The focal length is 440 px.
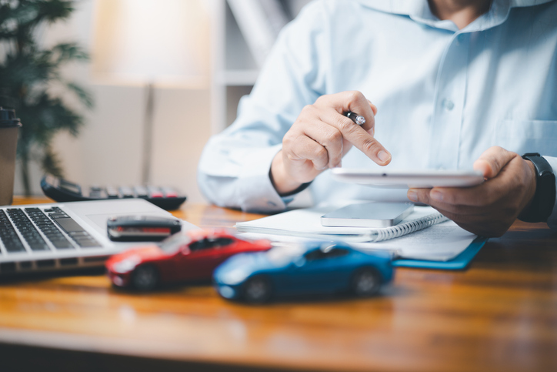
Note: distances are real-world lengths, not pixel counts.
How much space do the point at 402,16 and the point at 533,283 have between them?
0.70 metres

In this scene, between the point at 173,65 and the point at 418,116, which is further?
the point at 173,65

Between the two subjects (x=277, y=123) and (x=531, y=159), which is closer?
(x=531, y=159)

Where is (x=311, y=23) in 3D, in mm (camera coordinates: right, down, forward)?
(77, -383, 1049)

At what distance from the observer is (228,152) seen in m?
0.99

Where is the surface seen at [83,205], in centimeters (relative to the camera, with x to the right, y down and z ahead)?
(-31, 3, 70)

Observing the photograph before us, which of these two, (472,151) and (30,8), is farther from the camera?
(30,8)

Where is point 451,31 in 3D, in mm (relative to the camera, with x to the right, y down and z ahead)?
(350, -313, 899)

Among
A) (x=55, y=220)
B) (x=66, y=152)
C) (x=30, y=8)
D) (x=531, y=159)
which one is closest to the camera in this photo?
(x=55, y=220)

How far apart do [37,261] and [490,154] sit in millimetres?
522

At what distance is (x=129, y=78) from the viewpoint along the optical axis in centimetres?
166

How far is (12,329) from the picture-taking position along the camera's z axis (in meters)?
0.29

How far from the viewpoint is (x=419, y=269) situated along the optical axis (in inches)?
17.6

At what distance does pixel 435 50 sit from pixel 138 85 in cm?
158

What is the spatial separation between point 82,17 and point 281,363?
2290 mm

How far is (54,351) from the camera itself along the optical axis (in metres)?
0.27

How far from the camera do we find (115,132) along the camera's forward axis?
219cm

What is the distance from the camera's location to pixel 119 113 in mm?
2168

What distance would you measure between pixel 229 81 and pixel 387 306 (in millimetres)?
1511

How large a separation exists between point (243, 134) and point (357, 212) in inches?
19.7

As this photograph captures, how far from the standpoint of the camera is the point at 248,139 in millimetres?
1025

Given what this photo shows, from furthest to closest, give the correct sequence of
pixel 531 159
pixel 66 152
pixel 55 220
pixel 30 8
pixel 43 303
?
pixel 66 152 > pixel 30 8 > pixel 531 159 > pixel 55 220 > pixel 43 303

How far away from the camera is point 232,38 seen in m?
1.76
